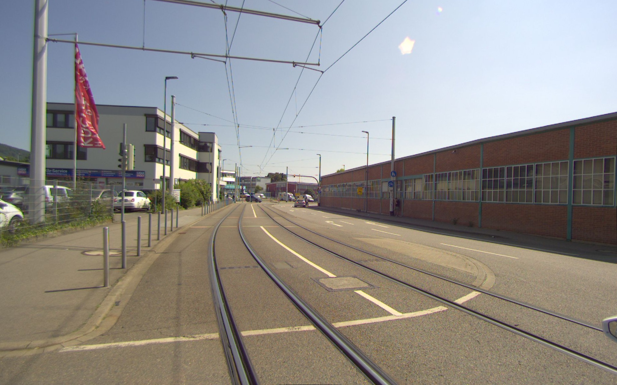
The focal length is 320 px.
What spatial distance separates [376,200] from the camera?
3489 centimetres

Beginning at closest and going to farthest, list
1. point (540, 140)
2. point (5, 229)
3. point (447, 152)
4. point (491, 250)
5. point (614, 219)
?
1. point (5, 229)
2. point (491, 250)
3. point (614, 219)
4. point (540, 140)
5. point (447, 152)

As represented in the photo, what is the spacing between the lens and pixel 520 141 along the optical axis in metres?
16.9

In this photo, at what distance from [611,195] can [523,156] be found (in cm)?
432

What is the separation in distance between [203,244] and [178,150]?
40.3m

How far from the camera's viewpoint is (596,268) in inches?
310

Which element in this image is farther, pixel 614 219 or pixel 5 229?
pixel 614 219

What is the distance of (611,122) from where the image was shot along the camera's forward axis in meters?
13.0

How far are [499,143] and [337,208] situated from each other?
24.6 metres

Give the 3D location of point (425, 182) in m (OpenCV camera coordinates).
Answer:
(9.16, -0.94, 25.19)

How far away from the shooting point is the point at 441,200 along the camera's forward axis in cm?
2316

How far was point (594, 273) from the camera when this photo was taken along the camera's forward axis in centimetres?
712

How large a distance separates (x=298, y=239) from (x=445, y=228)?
11.2 m

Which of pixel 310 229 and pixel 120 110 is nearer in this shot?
pixel 310 229

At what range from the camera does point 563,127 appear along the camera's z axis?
584 inches

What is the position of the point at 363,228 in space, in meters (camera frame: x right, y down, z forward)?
(2.67, 1.67, 16.07)

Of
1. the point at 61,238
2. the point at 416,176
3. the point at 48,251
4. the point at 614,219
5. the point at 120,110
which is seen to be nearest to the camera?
the point at 48,251

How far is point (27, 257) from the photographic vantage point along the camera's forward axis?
633 centimetres

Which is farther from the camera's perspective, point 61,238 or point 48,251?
point 61,238

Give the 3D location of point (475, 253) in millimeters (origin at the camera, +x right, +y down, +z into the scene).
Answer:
(4710, 1627, 9066)

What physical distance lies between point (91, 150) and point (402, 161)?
114 ft

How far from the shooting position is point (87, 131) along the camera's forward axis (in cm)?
1360

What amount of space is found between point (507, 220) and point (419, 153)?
1000 centimetres
